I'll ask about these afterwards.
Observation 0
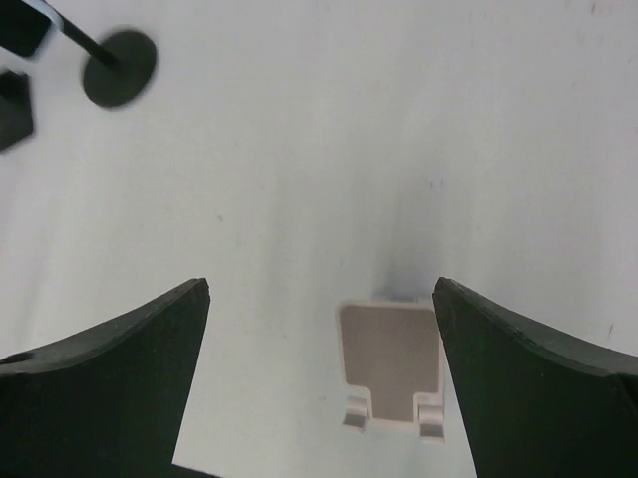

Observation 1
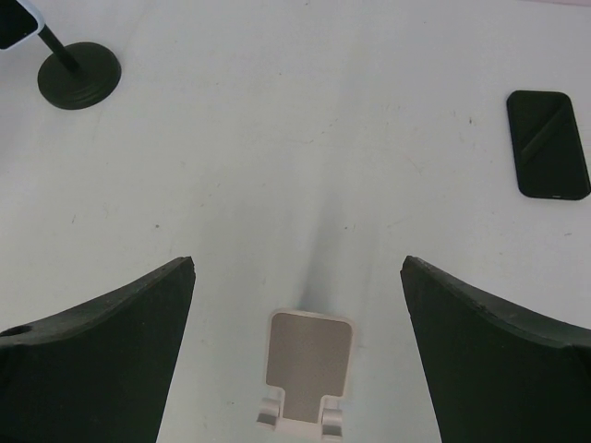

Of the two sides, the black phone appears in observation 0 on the left.
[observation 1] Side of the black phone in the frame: right.
